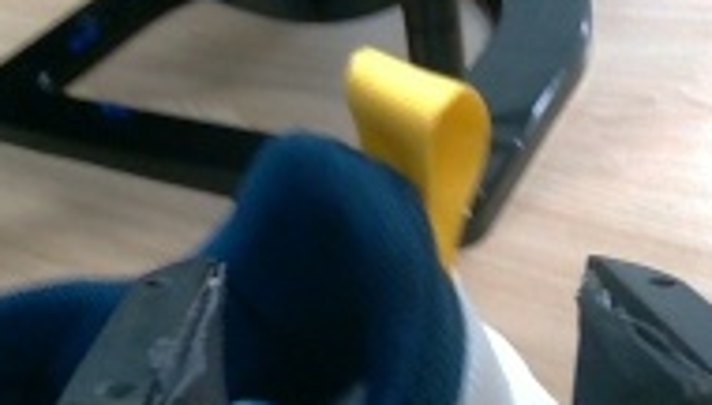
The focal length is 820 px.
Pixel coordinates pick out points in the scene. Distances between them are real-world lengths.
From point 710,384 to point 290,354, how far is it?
0.106m

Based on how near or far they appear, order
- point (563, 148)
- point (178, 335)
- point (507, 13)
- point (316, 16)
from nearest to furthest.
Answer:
1. point (178, 335)
2. point (316, 16)
3. point (563, 148)
4. point (507, 13)

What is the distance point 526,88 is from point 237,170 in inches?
4.43

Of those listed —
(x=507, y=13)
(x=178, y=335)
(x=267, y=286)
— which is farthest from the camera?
(x=507, y=13)

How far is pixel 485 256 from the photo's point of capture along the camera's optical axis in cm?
26.4

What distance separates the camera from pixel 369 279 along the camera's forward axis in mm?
129

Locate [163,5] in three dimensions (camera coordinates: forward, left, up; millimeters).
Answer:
(441, 103, 104)

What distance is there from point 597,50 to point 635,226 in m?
0.110

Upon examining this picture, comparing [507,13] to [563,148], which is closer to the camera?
[563,148]

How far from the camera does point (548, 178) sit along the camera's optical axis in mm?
289

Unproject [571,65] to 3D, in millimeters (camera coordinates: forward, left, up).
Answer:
(324, -83, 52)

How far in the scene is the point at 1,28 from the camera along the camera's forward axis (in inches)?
18.45

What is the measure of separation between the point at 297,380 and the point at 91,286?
0.160 ft

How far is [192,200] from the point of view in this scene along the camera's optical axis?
313 millimetres

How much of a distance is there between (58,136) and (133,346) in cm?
29.1

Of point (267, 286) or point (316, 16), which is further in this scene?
point (316, 16)

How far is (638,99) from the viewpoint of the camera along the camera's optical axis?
31.6 cm

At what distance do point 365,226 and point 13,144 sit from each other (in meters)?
0.283

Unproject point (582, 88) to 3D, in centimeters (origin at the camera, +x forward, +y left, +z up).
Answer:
(32.8, -8.9, 4.4)

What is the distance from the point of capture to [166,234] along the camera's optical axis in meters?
0.299

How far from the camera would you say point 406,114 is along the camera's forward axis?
131mm

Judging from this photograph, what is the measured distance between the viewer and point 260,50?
1.296ft

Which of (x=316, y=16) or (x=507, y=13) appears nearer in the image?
(x=316, y=16)
